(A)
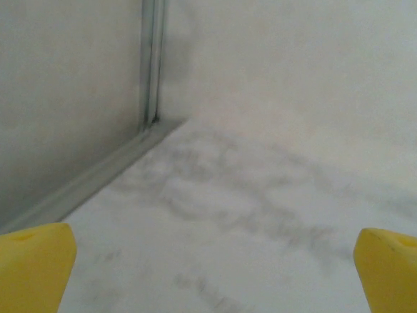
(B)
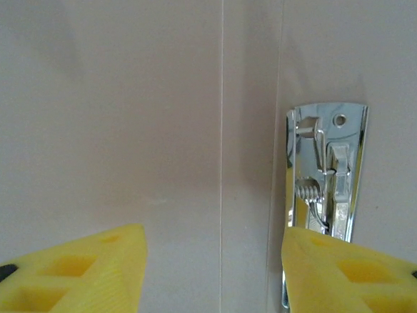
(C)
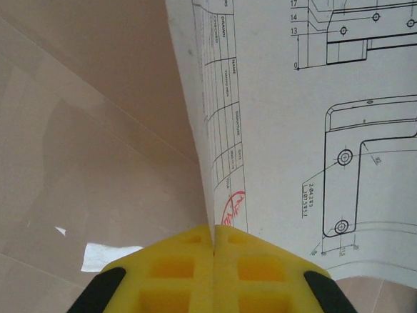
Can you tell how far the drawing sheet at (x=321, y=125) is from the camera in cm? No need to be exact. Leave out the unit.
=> 13
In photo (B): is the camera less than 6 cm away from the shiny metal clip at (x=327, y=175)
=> No
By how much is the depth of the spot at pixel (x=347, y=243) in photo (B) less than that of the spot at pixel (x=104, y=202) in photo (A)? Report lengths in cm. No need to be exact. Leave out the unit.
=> 26
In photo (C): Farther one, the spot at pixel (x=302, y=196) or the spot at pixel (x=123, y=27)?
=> spot at pixel (x=302, y=196)
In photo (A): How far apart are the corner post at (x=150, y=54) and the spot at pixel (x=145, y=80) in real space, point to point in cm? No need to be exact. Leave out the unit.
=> 5
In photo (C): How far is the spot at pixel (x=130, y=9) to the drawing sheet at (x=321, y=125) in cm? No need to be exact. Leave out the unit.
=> 9
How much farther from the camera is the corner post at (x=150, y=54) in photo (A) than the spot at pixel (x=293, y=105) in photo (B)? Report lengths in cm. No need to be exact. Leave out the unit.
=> 40
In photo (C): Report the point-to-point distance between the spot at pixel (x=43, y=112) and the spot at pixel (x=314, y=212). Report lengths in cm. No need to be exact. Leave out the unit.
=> 13
